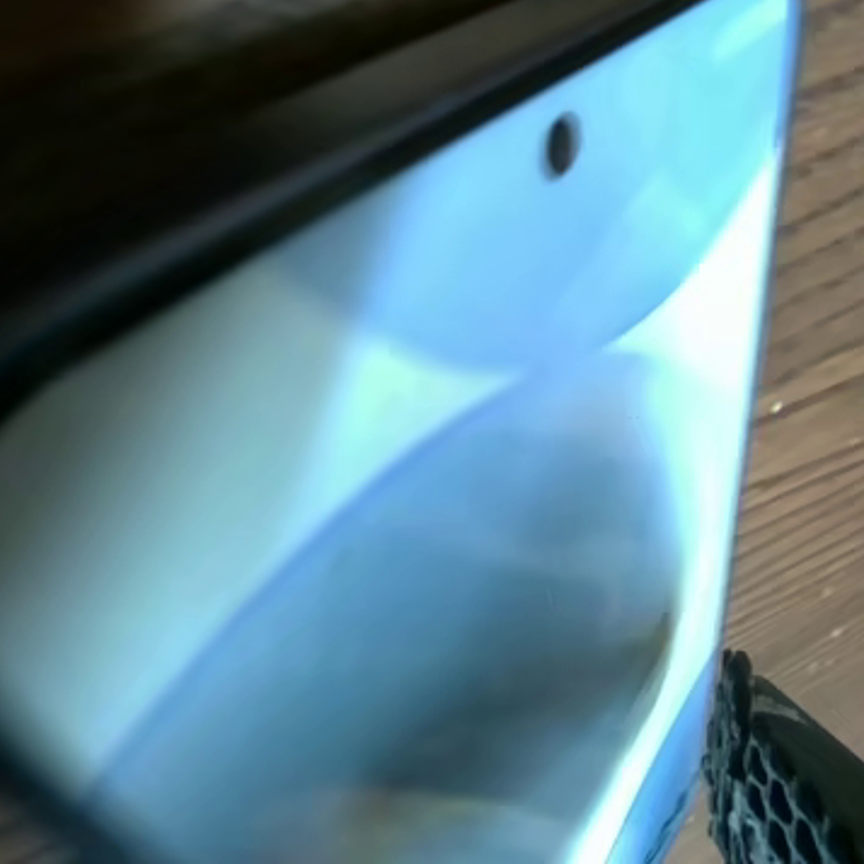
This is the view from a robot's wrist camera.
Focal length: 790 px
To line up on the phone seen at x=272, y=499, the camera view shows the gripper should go up.
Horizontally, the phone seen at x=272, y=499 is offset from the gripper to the left.
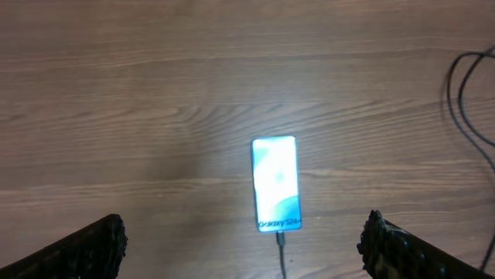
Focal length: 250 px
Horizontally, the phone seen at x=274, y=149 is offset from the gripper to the right.
